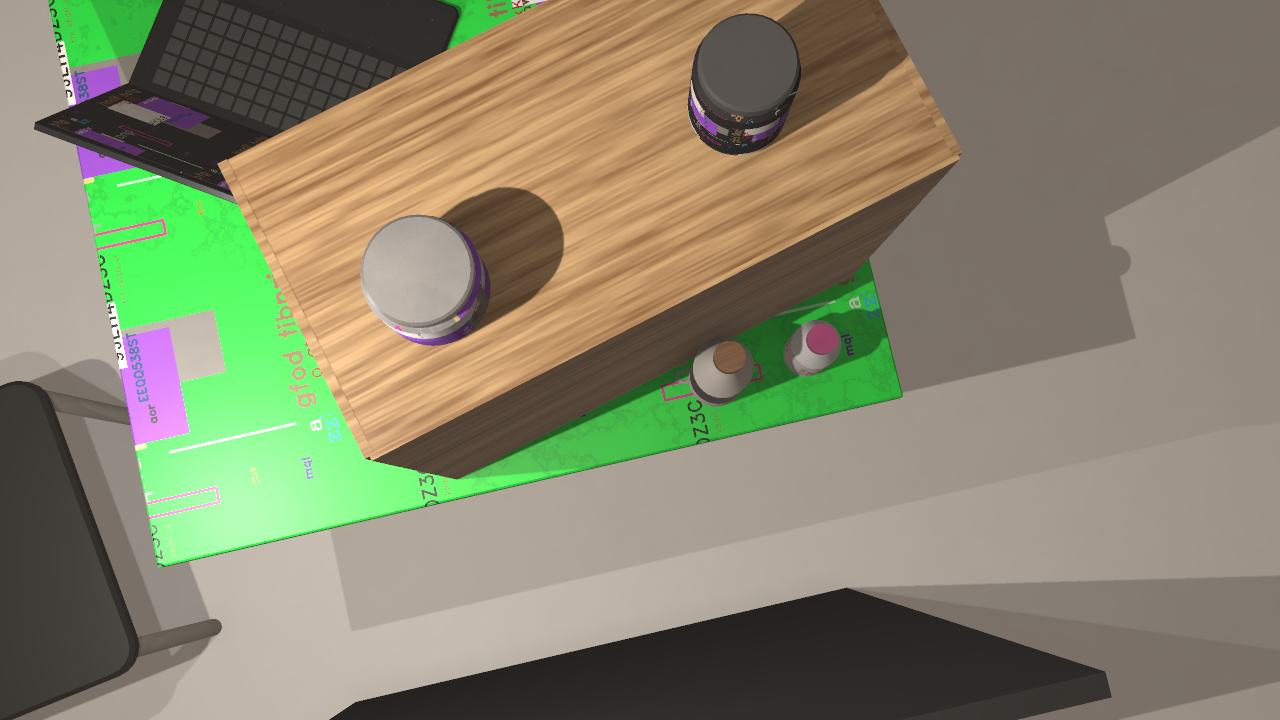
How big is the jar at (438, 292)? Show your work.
Actual size ≈ 9.8 cm
Edges: (377, 231), (473, 327)
Apparent size = √((473 - 377)² + (327 - 231)²) = 136 px
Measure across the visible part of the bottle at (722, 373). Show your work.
Actual size ≈ 5.8 cm
Edges: (699, 350), (740, 391)
Apparent size = √((740 - 699)² + (391 - 350)²) = 58 px
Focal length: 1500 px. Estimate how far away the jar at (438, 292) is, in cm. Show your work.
Distance from the camera = focal length × actual size / apparent size = 1500 × 9.8 / 136 = 108.1 cm
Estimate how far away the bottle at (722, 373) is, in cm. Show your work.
Distance from the camera = focal length × actual size / apparent size = 1500 × 5.8 / 58 = 150.0 cm
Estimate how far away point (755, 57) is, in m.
0.999
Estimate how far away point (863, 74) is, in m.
1.118
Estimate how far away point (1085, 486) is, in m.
2.559
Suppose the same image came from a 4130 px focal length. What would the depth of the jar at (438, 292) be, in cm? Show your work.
Distance from the camera = focal length × actual size / apparent size = 4130 × 9.8 / 136 = 297.6 cm
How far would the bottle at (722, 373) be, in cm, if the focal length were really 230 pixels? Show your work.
Distance from the camera = focal length × actual size / apparent size = 230 × 5.8 / 58 = 23.0 cm
